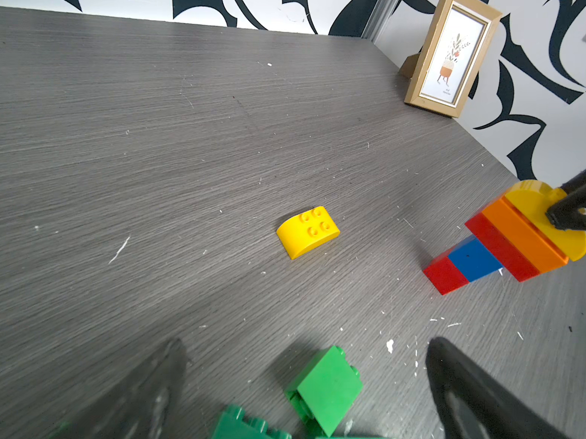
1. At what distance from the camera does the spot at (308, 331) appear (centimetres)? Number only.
21.6
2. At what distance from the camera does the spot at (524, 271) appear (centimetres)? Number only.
20.7
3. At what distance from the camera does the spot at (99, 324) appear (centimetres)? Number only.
17.5
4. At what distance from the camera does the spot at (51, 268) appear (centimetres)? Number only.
18.3
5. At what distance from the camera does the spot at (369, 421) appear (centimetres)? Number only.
19.5
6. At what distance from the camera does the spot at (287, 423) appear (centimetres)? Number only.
17.9
